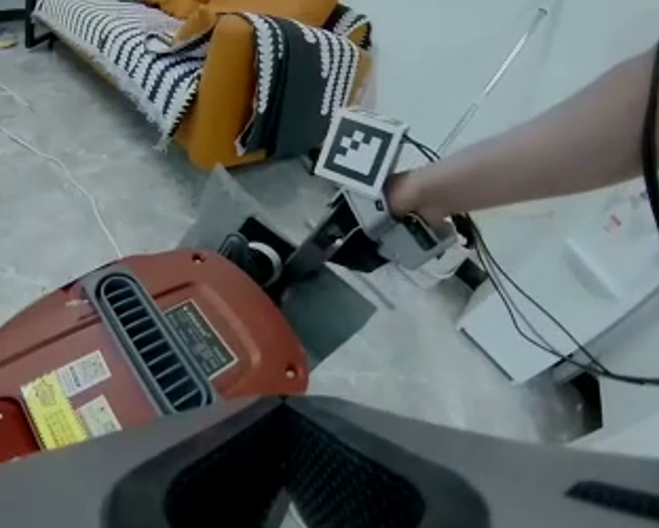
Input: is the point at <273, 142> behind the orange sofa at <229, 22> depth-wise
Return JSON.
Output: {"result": true}
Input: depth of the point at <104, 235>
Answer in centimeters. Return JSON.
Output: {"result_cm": 69}
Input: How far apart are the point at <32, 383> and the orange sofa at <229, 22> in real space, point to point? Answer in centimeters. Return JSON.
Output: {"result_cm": 72}
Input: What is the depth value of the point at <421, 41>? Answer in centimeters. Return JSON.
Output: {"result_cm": 98}
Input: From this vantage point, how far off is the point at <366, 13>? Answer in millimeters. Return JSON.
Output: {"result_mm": 1021}
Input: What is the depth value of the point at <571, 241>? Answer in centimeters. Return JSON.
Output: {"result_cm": 78}
